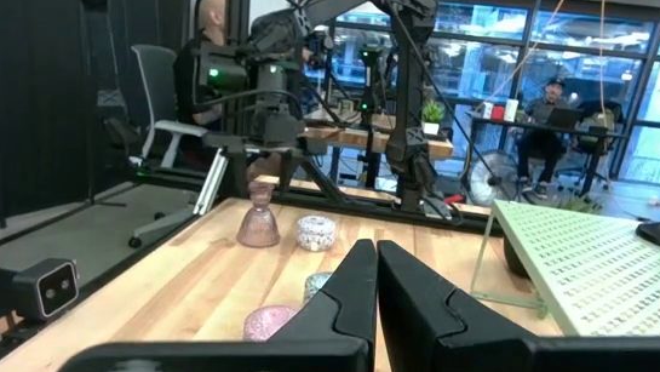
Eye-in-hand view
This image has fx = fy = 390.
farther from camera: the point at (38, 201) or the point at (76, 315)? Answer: The point at (38, 201).
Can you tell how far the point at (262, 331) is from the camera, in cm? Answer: About 35.5 centimeters.
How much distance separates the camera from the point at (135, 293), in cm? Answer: About 45.5 centimeters.
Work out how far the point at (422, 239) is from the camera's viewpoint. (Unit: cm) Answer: About 69.2 centimeters.
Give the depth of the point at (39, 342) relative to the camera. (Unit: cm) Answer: About 36.8 centimeters.
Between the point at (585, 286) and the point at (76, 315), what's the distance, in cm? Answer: About 47.5 centimeters.
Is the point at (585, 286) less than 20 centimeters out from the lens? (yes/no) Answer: No.
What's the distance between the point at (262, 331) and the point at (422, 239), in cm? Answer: About 40.7 centimeters.
